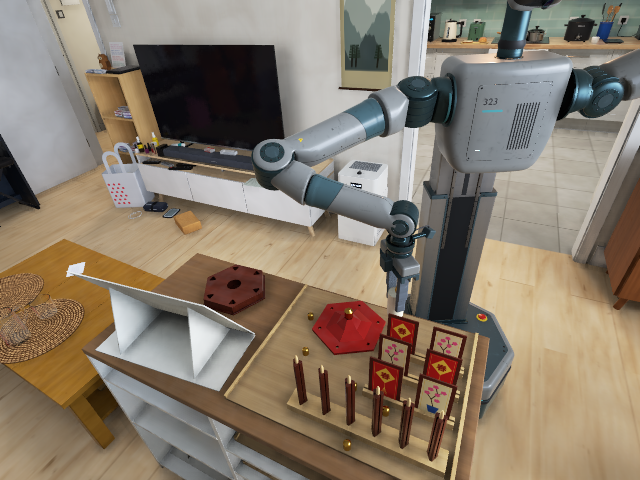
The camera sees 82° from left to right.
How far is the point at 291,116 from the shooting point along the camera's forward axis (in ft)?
9.022

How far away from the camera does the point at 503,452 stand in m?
1.469

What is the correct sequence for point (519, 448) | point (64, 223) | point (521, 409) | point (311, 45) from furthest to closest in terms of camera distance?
point (64, 223), point (311, 45), point (521, 409), point (519, 448)

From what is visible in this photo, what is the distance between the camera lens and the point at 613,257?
2090 millimetres

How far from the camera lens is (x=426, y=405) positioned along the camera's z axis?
81.2 centimetres

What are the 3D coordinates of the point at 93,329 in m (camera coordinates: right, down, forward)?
(-0.990, 0.391, 1.599)

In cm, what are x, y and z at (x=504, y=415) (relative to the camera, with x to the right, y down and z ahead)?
(80.2, 76.3, 159.1)

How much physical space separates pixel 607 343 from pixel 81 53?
631.2 centimetres

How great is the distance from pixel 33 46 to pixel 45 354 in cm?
333.2

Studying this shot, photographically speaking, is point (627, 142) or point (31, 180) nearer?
point (627, 142)

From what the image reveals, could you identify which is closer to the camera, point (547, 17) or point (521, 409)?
point (521, 409)

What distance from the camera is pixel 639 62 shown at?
0.905m

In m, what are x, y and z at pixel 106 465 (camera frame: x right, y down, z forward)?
(-0.883, 0.933, 1.513)

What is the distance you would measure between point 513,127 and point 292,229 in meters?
2.068

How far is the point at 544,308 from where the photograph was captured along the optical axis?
6.821 feet

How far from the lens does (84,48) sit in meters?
4.904

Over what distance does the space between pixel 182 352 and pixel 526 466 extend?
1375 millimetres

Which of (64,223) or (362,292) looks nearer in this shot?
(362,292)

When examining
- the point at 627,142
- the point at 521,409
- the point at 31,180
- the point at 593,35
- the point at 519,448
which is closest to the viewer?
the point at 519,448

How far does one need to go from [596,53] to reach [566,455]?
414.6 cm

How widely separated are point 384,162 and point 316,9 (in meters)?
1.058

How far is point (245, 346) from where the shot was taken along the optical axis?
40.74 inches

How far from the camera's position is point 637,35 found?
151.01 inches
